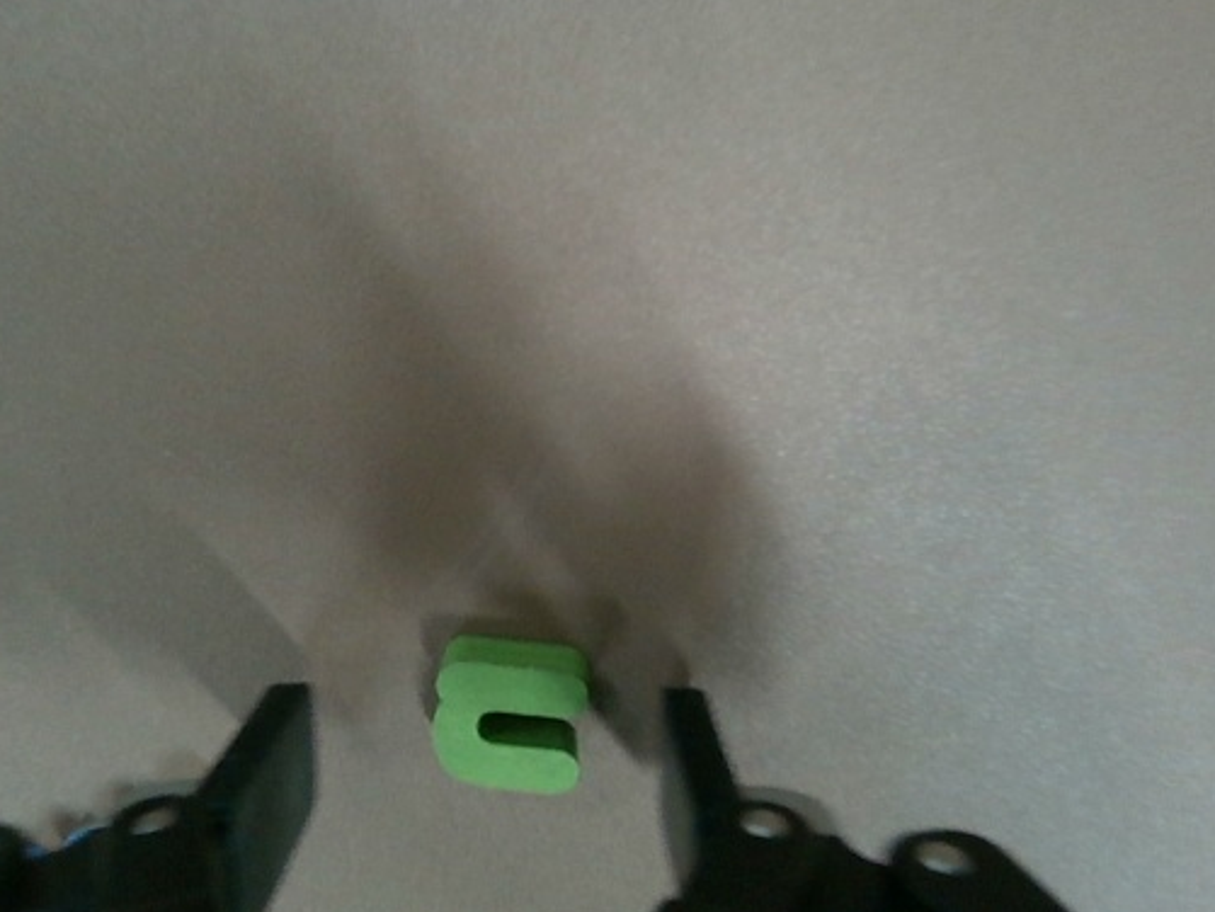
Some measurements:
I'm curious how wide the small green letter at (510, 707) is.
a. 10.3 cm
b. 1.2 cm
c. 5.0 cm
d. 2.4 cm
d.
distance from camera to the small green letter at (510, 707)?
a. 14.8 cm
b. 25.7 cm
a.
